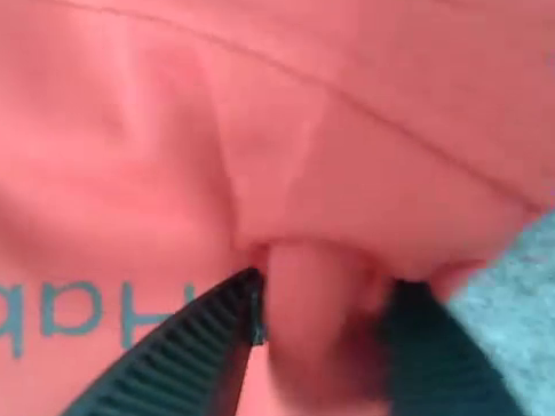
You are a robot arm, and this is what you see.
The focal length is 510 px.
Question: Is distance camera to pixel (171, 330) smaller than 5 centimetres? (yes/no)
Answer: no

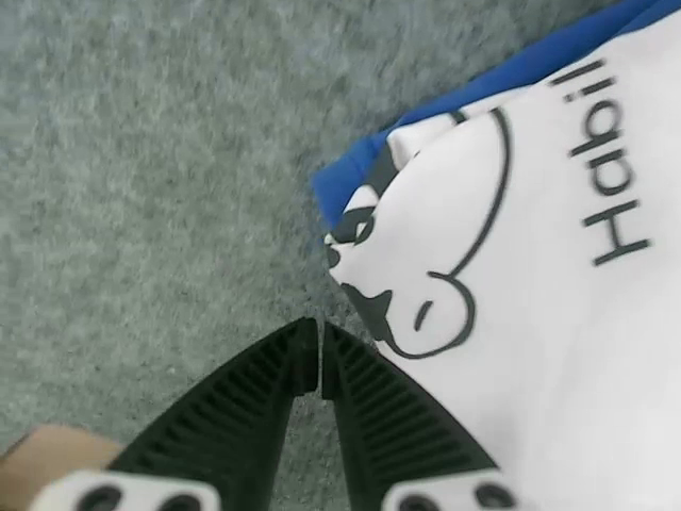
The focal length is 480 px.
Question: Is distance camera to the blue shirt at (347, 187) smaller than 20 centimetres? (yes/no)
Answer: yes

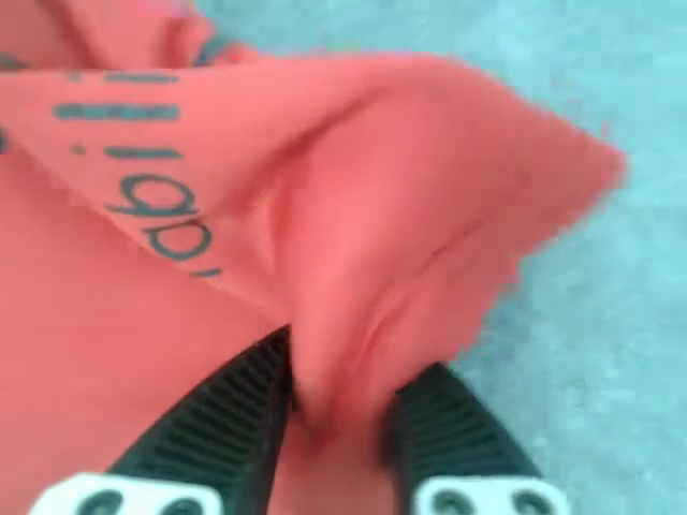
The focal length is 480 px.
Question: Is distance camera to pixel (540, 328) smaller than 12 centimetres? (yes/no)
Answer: no

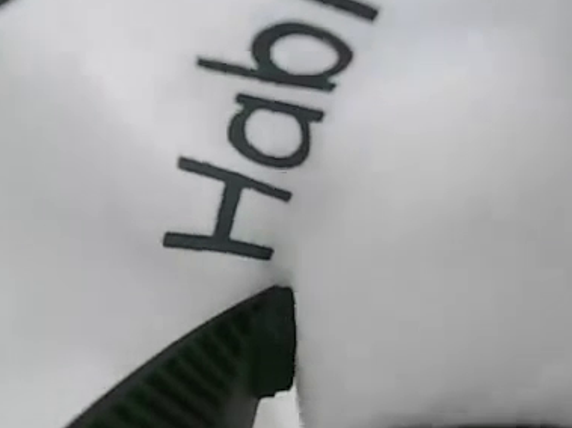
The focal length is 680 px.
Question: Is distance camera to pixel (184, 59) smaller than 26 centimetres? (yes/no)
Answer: yes

